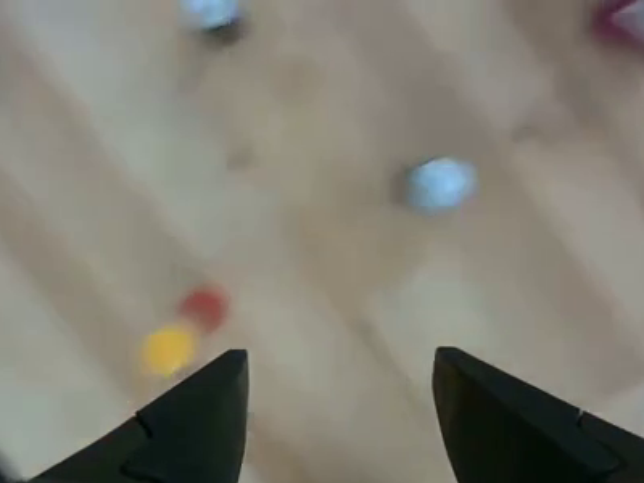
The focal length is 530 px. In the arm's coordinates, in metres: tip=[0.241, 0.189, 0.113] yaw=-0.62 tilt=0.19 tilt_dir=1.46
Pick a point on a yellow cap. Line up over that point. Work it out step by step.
Yellow cap: at (168, 346)
Where the gripper would land: (353, 276)
Gap right in the image ≈ -0.081 m
Gap up in the image ≈ -0.032 m
Image right, in the arm's axes = (cos(yaw), sin(yaw)) = (cos(-0.62), sin(-0.62)) = (0.814, -0.581)
Image up, in the arm's axes = (-sin(yaw), cos(yaw)) = (0.581, 0.814)
Move = gap right × image right + gap up × image up = -0.081 × (0.814, -0.581) + (-0.032) × (0.581, 0.814) = (-0.085, 0.021) m
Goal = tip + move = (0.241, 0.189) + (-0.085, 0.021) = (0.156, 0.210) m
Distance to move = √((-0.085)² + 0.021²) = 0.088 m
Lined up before the move (within 0.02 m)? 0.088 ≥ 0.02, so no
